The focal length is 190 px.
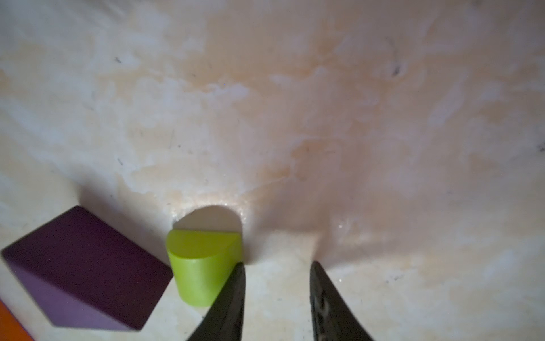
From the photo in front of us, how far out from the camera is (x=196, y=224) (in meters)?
0.10

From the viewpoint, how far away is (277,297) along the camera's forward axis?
112 mm

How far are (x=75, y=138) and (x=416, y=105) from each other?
14.2 cm

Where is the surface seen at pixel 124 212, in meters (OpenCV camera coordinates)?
(-0.075, 0.021, 0.096)

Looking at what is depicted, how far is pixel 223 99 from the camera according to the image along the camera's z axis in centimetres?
7.5

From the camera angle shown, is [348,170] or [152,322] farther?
[152,322]

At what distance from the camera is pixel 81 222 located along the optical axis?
0.297ft

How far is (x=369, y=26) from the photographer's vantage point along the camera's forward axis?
63 millimetres

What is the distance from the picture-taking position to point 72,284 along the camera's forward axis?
0.255ft

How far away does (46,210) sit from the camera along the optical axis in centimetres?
9.9

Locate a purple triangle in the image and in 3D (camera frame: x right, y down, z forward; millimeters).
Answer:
[82, 265], at (-82, 39, 83)

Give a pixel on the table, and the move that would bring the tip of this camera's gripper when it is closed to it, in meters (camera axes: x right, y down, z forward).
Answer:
(324, 118), offset (0.019, -0.069, -0.020)

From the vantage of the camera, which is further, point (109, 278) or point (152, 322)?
point (152, 322)

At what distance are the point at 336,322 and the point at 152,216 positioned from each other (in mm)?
92

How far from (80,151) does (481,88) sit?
16.3 cm

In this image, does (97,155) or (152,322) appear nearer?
(97,155)

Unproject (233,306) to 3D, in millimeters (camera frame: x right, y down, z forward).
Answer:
(-15, 49, 73)

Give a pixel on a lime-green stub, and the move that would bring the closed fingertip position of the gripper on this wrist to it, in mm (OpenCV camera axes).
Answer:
[203,265], offset (-30, -12, -13)

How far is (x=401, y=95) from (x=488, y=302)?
121 mm

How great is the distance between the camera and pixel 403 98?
71 mm
